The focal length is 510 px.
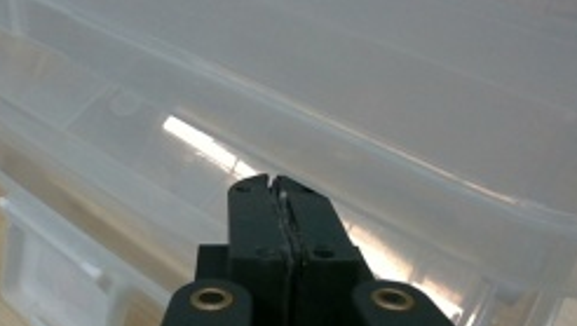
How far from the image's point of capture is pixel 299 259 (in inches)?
3.28

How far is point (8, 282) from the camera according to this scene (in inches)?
8.54

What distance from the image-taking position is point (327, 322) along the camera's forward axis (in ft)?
0.267

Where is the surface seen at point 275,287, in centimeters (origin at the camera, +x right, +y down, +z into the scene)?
(-0.2, 2.0, 8.1)

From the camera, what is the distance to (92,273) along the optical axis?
0.571ft

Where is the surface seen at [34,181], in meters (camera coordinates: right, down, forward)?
(-0.166, 0.012, 0.316)

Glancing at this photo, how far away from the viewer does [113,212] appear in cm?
30.5

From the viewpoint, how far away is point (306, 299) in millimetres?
81

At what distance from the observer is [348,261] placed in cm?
8.1

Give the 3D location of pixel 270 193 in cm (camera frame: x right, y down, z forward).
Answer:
(-0.4, 0.7, 11.8)

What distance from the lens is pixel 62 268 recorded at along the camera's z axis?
7.93 inches

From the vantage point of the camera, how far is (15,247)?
0.692 ft
